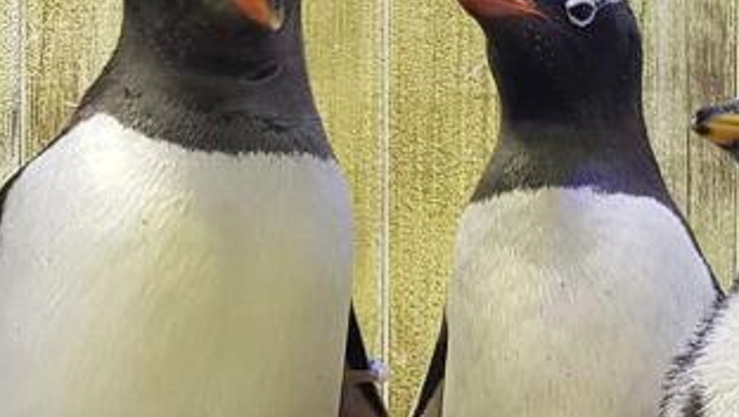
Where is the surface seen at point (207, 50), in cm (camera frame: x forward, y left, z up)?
(109, 10, 9)

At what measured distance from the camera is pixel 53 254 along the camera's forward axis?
1.09 metres

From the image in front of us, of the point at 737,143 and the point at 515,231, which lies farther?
the point at 515,231

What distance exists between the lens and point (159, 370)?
1075 millimetres

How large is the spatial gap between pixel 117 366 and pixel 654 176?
49 cm

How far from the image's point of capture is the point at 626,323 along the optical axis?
1285mm

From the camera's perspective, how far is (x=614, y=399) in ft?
4.19

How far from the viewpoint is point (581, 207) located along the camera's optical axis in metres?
1.31

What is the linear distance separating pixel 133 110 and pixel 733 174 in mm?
834

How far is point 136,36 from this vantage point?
1.13 metres

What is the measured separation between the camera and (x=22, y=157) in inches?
69.5

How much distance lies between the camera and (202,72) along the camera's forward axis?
1096mm

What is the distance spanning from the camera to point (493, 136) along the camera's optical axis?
1.77m

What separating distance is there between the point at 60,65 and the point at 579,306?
681mm

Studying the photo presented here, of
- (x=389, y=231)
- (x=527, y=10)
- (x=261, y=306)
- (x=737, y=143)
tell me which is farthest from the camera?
(x=389, y=231)

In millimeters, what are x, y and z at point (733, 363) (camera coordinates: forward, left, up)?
(985, -195, -83)

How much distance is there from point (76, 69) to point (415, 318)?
401mm

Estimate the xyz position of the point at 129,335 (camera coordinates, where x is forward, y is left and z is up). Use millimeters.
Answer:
(1073, 140, -74)

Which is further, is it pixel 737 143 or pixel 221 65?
pixel 221 65

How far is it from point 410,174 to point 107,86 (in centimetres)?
66

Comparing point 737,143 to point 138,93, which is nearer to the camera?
point 737,143

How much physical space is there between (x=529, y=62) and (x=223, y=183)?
329mm

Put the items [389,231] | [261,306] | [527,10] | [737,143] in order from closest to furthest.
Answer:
[737,143], [261,306], [527,10], [389,231]
